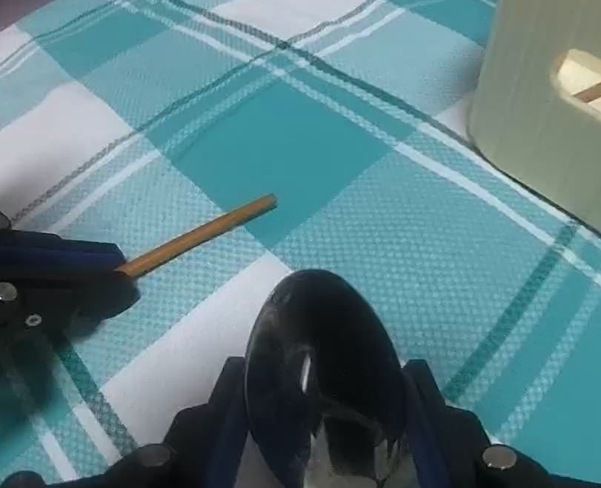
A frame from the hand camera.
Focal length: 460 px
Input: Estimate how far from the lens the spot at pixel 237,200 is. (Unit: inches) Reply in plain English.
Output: 6.7 in.
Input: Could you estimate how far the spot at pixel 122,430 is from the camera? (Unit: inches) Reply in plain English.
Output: 4.8 in from the camera.
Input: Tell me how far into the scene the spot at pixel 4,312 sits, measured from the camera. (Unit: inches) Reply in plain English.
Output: 4.1 in from the camera.
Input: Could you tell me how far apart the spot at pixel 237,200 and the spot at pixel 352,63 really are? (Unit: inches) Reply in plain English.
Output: It's about 4.1 in.
